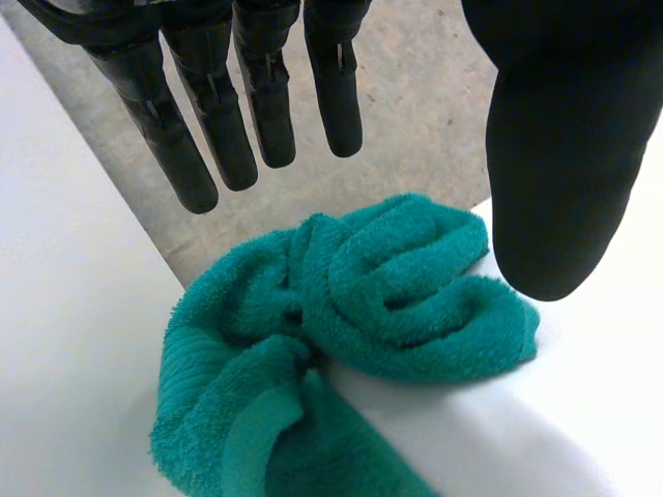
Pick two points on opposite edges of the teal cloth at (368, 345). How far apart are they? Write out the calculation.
Real size ≈ 16.7 cm
Endpoints: (164, 345), (535, 345)
Size in the image = 535 - 164 = 371 px
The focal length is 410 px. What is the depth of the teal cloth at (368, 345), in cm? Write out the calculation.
Distance = focal length · real size / size in the image = 410 · 16.7 / 371 = 18.5 cm
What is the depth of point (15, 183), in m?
0.302
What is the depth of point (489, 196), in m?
0.484
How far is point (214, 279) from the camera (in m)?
0.225
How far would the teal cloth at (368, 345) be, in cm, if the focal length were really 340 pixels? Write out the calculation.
Distance = focal length · real size / size in the image = 340 · 16.7 / 371 = 15.3 cm
